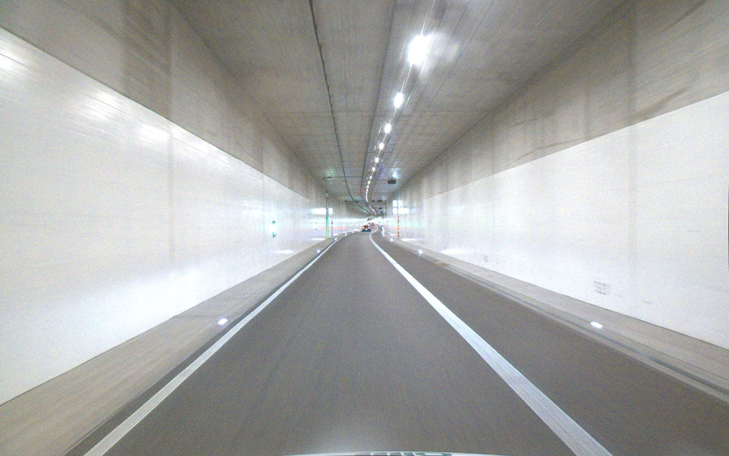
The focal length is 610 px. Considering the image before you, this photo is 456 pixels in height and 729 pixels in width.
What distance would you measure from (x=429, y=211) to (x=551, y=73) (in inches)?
911

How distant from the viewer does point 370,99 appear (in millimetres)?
18223

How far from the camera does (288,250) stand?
89.0 ft

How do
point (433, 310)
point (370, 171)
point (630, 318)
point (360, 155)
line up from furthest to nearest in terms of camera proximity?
1. point (370, 171)
2. point (360, 155)
3. point (433, 310)
4. point (630, 318)

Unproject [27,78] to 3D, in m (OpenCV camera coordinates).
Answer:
(-3.09, -1.25, 5.52)

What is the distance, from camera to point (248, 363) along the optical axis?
665cm

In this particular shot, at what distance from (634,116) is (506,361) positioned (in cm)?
527

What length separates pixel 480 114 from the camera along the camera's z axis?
2080 cm

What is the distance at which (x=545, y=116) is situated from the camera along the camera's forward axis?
48.0 ft

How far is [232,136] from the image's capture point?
579 inches

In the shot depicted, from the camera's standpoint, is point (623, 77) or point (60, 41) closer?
point (60, 41)

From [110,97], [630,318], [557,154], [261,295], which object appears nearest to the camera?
[110,97]

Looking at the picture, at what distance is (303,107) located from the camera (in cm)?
1909

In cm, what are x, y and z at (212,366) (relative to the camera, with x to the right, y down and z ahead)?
(-169, 145, 655)

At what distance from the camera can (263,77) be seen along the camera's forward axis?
49.6ft

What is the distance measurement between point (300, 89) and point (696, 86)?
10.6 metres

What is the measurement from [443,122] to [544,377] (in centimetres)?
1708

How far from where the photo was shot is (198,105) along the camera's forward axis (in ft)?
38.2

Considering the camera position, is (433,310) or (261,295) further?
(261,295)

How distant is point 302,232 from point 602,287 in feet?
81.9

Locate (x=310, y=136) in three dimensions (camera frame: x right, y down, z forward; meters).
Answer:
(-2.50, -3.46, 25.49)

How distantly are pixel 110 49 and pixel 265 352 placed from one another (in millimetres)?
3951
